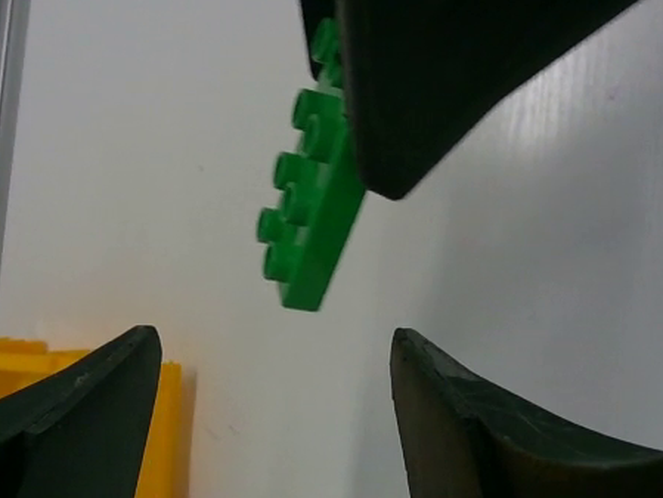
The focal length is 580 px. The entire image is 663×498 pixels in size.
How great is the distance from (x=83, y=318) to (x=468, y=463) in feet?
1.312

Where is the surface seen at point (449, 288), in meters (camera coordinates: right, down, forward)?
(0.067, 0.023, 0.335)

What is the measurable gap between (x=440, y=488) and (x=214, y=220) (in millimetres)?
313

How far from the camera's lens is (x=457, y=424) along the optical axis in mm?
89

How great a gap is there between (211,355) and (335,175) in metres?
0.292

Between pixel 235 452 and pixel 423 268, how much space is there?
17.3 centimetres

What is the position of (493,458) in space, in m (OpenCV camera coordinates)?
(0.021, 0.027, 0.073)

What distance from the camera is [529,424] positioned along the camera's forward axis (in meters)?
0.084

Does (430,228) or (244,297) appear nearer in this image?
(430,228)

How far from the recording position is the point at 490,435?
8.0cm

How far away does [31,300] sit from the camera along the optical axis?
0.442 metres

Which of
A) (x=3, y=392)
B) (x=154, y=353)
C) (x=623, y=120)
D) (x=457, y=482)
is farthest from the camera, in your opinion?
(x=3, y=392)

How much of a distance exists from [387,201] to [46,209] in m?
0.274

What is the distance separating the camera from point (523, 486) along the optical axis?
2.51 inches

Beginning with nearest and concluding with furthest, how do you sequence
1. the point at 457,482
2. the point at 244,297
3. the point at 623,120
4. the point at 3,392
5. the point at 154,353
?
1. the point at 457,482
2. the point at 154,353
3. the point at 623,120
4. the point at 244,297
5. the point at 3,392

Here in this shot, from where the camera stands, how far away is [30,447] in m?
0.078

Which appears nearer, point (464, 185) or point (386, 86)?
point (386, 86)

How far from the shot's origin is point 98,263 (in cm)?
42.2

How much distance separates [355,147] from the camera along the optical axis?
0.356 ft

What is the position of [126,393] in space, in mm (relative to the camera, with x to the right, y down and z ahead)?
(-45, 32, 122)

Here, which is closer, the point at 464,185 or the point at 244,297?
the point at 464,185

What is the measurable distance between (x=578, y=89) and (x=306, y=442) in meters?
0.256

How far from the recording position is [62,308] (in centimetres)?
43.1
